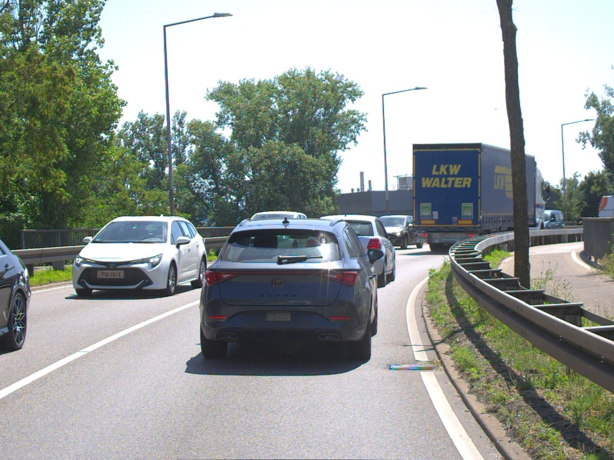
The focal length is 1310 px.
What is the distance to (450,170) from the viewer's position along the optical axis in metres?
48.3

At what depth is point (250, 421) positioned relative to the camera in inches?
374

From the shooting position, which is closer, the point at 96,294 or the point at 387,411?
the point at 387,411

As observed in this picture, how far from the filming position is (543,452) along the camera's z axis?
25.5ft

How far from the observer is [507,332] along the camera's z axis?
13891mm

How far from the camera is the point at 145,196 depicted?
48.0 m

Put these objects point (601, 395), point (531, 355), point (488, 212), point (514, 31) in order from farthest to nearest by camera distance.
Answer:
point (488, 212), point (514, 31), point (531, 355), point (601, 395)

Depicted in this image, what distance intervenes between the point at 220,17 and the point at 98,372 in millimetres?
36498

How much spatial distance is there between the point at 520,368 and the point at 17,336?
19.5ft

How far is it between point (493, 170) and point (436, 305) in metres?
28.9

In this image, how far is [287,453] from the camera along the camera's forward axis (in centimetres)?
833

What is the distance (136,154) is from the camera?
1842 inches

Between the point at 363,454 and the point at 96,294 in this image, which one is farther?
the point at 96,294

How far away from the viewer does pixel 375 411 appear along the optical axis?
1002 centimetres

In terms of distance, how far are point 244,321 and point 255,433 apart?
10.8 feet

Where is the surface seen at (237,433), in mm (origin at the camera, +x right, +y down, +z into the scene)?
(-482, 1400, 9100)

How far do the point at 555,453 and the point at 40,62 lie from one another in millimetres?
27544

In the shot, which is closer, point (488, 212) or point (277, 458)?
point (277, 458)

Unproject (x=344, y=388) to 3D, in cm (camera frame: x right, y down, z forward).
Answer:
(33, 136, 1139)

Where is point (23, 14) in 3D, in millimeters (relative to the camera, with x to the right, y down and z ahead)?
(-7716, -5840, 35691)

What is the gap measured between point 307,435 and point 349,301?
3492 mm

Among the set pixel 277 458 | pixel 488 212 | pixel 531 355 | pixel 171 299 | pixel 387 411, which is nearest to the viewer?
pixel 277 458

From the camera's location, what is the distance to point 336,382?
11.7 meters
